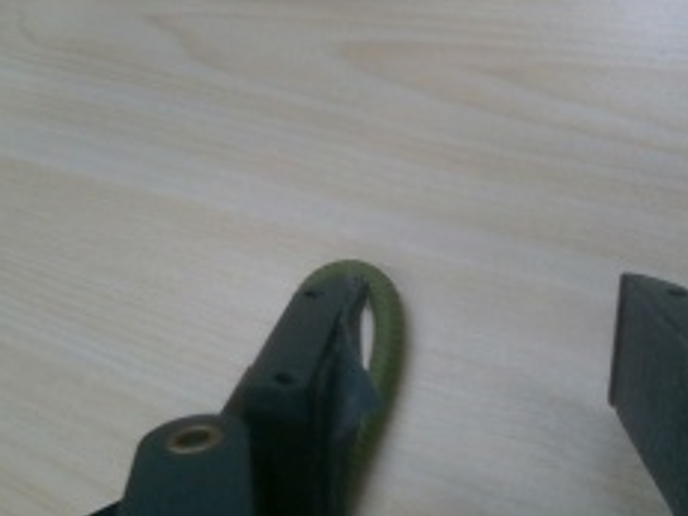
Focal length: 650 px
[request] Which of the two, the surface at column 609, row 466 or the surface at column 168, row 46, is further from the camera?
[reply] The surface at column 168, row 46
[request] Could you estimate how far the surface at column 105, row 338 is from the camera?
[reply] 18.1 centimeters
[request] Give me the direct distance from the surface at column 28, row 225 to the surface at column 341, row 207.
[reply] 10.5 centimeters
